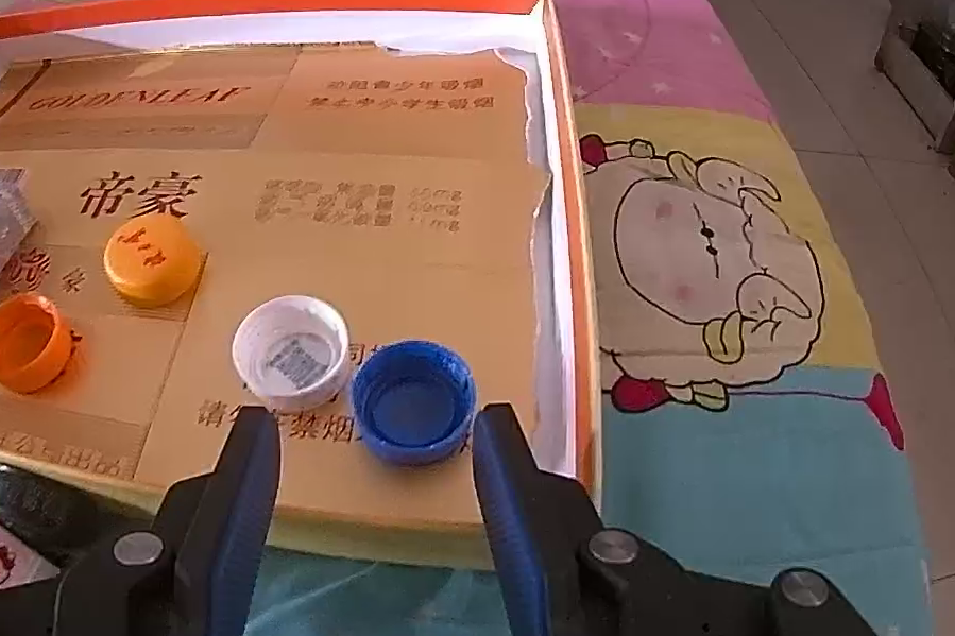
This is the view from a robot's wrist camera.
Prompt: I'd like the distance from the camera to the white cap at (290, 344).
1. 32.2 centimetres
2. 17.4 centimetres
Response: 2. 17.4 centimetres

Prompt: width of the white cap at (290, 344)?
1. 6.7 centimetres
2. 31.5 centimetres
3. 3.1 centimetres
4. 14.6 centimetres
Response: 3. 3.1 centimetres

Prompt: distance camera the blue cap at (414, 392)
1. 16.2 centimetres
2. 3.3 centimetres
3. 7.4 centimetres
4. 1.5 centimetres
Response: 1. 16.2 centimetres

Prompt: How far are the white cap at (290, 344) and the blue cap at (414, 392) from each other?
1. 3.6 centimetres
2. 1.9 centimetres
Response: 1. 3.6 centimetres

